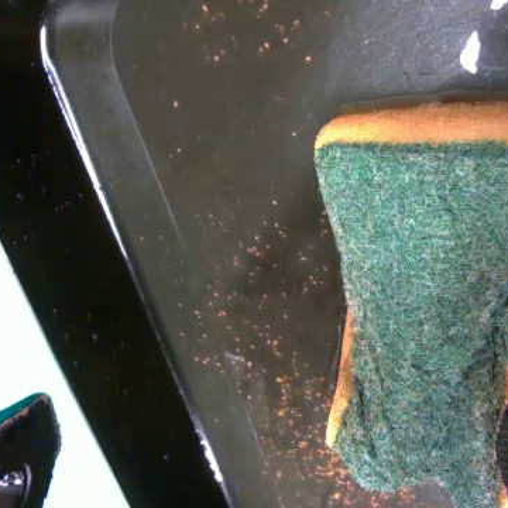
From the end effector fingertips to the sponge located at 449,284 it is 2 in.
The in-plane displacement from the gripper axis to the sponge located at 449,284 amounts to 1 in right and 1 in up.
